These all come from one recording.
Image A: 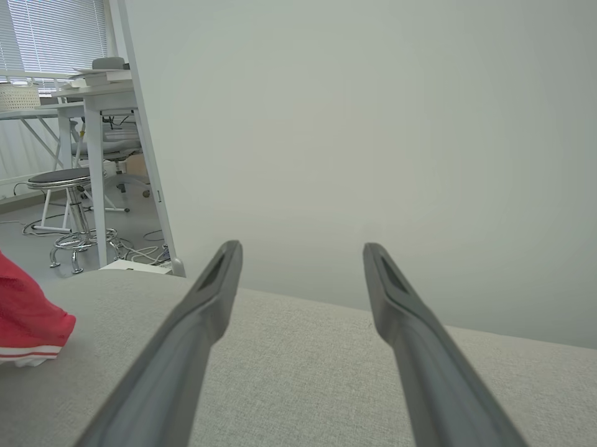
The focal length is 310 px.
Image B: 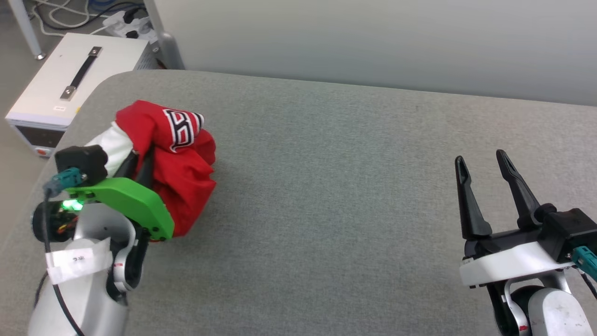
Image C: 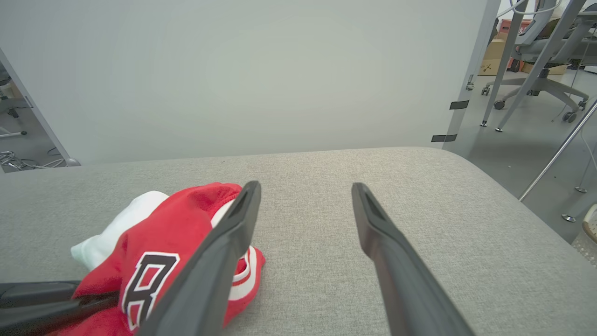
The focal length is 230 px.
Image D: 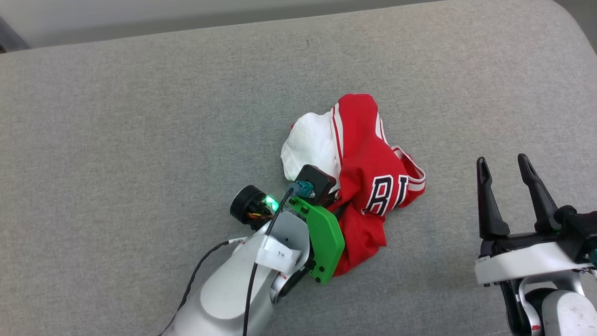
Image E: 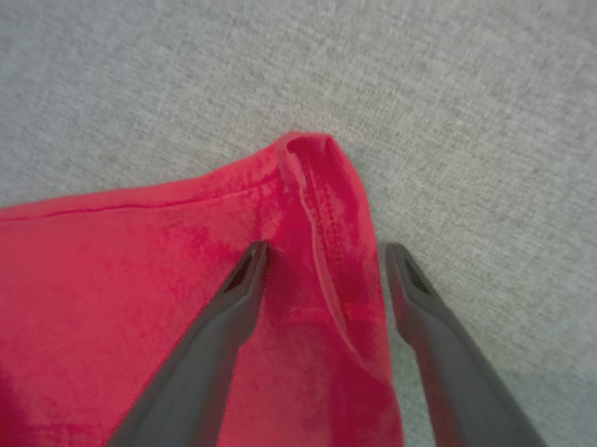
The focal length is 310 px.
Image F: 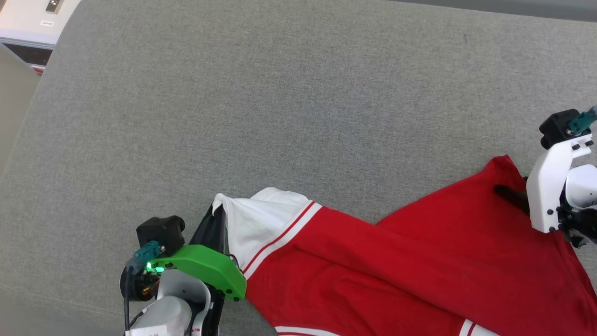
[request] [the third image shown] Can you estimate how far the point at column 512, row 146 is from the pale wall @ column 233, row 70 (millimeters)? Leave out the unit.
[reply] 1509
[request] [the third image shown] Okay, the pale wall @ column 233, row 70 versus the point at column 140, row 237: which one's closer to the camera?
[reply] point at column 140, row 237
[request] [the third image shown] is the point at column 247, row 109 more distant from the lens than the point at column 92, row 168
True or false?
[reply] True
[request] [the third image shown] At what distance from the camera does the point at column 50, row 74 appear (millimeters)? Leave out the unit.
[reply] 568
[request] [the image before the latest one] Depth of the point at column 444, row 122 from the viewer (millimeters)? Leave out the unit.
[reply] 85
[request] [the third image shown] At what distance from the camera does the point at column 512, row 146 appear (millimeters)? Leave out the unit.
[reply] 1227
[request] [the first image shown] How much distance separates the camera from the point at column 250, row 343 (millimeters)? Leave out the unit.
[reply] 385
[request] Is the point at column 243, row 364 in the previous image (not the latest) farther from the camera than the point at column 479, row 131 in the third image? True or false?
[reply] False
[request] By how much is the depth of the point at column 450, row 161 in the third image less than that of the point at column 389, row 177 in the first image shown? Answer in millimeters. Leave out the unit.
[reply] 160
